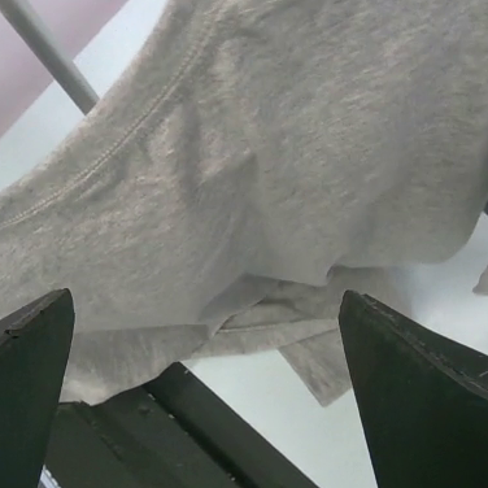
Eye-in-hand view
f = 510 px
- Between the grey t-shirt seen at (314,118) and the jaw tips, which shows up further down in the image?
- the jaw tips
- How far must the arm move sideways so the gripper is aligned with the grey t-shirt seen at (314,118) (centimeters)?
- 4.3cm right
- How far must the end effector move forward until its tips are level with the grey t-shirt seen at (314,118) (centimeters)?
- around 8.7cm
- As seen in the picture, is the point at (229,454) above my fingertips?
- no
